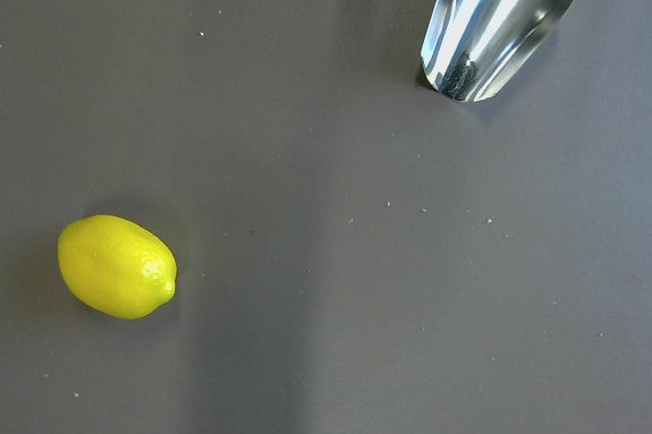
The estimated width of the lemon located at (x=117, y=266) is 86mm.
